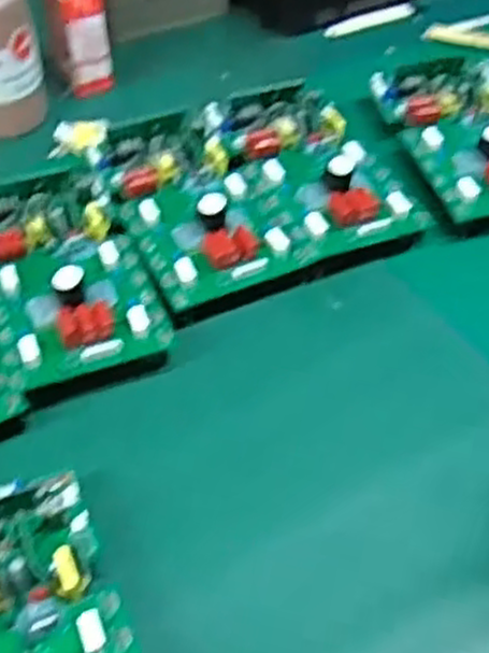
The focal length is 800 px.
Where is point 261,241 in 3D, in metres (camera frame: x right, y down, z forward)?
(0.014, -0.069, 0.661)

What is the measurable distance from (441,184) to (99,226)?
30.7cm

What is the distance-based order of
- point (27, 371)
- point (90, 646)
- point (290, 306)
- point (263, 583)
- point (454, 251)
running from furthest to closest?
point (454, 251), point (290, 306), point (27, 371), point (263, 583), point (90, 646)

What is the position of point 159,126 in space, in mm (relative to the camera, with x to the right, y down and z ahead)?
(-78, -183, 751)

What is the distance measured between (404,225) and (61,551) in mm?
399

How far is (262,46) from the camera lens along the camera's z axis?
0.932m

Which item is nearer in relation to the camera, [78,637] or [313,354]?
[78,637]

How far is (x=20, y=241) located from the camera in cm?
65.5

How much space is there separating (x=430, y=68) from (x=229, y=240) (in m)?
0.321

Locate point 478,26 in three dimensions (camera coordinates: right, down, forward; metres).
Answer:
(0.271, -0.345, 0.940)

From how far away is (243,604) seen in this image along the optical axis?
1.638 ft

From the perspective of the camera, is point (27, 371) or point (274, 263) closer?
point (27, 371)

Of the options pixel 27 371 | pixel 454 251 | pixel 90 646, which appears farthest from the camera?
pixel 454 251

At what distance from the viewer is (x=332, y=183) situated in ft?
2.296

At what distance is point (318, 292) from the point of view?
2.181 feet

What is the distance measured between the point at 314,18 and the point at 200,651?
73.2 cm

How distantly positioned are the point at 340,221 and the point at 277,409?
17.9 cm

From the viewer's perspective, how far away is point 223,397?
0.595 metres

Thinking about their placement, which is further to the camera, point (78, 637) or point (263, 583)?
point (263, 583)

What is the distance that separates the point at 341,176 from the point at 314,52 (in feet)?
1.002

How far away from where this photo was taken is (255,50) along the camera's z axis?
0.928 m

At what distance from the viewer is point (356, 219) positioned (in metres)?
0.675

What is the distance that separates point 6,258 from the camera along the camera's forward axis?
646 millimetres
